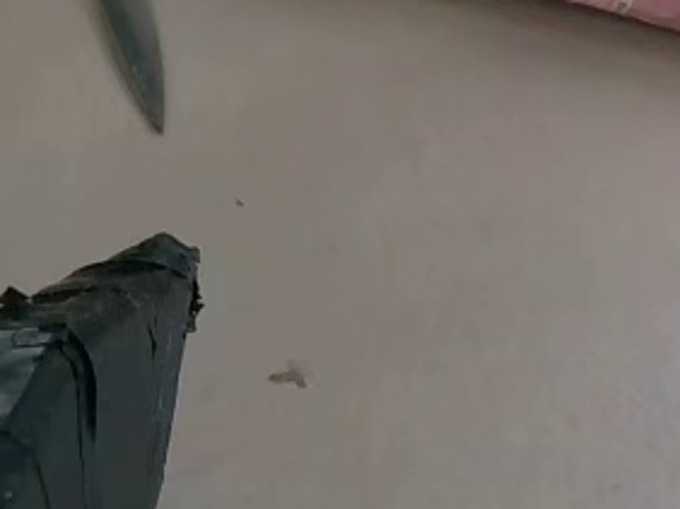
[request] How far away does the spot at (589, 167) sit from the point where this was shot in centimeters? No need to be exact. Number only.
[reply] 27
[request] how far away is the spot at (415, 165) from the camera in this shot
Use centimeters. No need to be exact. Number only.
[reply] 26
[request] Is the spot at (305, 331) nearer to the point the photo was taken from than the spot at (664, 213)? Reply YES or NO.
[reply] YES.
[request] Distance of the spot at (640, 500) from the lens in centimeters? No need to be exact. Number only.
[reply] 21
